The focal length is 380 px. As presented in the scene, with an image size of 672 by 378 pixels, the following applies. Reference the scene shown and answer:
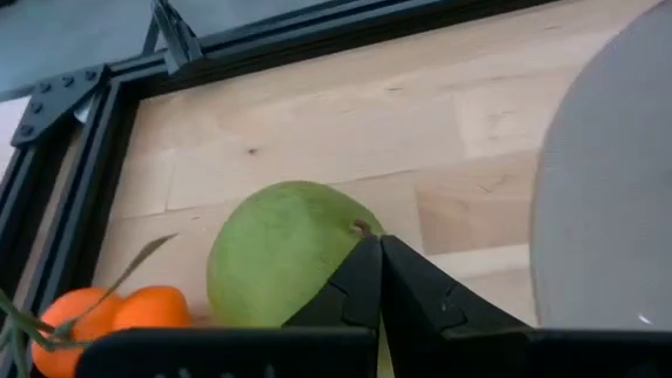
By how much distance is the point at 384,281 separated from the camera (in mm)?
85

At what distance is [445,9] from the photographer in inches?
9.99

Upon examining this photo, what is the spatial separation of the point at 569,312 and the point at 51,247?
0.273 metres

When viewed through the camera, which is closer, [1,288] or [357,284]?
[357,284]

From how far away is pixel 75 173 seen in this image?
9.78 inches

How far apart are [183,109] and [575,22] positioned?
26.8cm

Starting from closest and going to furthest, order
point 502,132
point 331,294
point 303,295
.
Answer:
point 331,294 < point 303,295 < point 502,132

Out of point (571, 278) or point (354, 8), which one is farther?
point (354, 8)

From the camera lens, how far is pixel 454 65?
0.240 meters

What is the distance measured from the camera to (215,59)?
0.279 metres

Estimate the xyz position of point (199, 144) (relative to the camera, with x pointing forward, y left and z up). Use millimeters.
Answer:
(259, 93, 30)

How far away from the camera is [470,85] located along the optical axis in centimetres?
23.0

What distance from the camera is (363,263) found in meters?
0.085

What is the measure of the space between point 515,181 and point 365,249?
129 millimetres

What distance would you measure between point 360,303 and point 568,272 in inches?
5.45

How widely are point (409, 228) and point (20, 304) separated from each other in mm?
229

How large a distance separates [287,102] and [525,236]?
0.551 feet

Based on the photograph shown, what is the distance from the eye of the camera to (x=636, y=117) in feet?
0.633

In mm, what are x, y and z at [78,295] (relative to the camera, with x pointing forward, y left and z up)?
(188, 128, -53)

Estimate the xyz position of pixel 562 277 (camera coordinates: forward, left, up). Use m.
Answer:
(0.163, -0.099, -0.039)

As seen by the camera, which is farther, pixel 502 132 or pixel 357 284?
pixel 502 132

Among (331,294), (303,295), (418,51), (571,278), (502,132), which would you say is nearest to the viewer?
(331,294)

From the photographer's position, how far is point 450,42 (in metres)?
0.250
